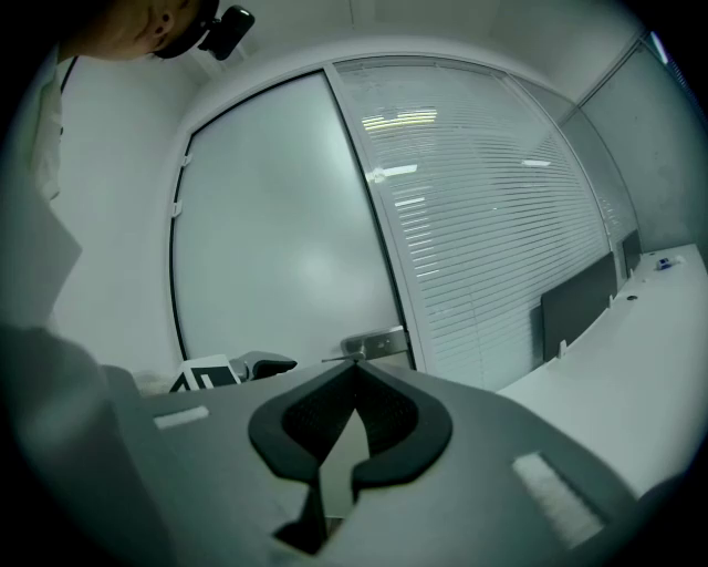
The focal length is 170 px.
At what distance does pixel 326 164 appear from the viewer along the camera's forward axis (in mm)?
471

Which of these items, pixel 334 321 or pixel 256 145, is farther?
pixel 256 145

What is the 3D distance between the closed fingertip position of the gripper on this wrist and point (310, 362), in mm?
401

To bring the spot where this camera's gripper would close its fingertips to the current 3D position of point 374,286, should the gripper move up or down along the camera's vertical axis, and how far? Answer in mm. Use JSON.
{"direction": "up", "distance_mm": 36}

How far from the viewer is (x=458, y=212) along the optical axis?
1.402ft

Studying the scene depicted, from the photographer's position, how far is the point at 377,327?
0.436 meters

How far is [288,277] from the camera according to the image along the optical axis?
18.10 inches

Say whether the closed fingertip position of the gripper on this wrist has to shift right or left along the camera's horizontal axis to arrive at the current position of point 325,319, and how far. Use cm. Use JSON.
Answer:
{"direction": "left", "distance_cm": 7.6}

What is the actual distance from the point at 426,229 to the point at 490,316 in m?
0.314

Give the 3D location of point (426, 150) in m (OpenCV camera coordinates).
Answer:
(0.230, -0.425, 0.443)

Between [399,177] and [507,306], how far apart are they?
1.653ft

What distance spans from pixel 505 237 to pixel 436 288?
0.957ft

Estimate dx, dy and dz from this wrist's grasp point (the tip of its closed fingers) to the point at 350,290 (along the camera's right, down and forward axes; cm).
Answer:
(-0.9, -2.4, 34.0)

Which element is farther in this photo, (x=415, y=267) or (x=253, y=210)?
(x=253, y=210)

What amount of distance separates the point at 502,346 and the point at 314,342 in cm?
56.5

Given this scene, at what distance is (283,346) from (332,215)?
40.6 centimetres

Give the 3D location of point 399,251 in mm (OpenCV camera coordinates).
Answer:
(112, -71, 415)

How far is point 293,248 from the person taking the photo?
46.3 cm

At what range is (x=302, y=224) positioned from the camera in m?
0.465

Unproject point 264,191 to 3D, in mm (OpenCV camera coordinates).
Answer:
(-306, -298, 483)

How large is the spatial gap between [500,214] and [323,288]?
0.597 m

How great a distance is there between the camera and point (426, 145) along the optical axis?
0.444m

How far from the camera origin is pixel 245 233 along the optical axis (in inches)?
18.85

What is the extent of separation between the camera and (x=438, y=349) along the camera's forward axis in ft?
1.346
